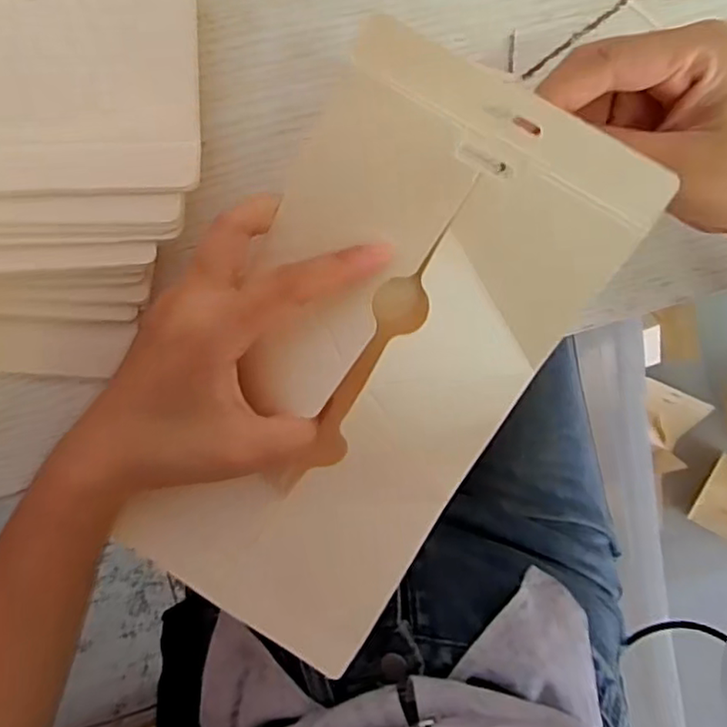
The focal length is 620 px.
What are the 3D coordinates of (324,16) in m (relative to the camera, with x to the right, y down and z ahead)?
(-0.019, -0.168, 0.278)

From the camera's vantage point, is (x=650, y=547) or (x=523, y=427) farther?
(x=650, y=547)

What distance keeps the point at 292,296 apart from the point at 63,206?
4.80 inches

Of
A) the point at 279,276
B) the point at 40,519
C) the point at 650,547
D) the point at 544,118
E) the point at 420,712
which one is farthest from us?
the point at 650,547

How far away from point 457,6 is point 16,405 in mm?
289

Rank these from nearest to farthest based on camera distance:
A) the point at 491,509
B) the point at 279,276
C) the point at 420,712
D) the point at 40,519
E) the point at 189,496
the point at 279,276 < the point at 40,519 < the point at 189,496 < the point at 420,712 < the point at 491,509

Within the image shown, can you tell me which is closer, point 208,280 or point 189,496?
point 208,280

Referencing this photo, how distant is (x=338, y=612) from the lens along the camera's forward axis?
0.292m

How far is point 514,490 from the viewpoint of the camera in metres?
0.492

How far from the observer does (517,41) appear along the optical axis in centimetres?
29.3

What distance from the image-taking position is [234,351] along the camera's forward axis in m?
0.242

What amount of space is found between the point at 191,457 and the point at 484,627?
9.77 inches

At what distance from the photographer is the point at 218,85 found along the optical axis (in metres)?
0.278

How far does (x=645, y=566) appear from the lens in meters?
0.680

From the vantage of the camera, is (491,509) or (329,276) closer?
(329,276)

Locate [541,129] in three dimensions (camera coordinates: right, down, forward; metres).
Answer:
(0.064, -0.085, 0.215)

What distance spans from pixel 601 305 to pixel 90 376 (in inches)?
9.88

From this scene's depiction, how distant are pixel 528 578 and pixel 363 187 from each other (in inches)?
12.27

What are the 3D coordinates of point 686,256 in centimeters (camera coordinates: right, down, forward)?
(16.5, -5.6, 31.4)

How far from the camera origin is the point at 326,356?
25.6 centimetres

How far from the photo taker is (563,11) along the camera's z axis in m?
0.294

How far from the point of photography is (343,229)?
0.818ft

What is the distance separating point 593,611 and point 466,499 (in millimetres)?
132
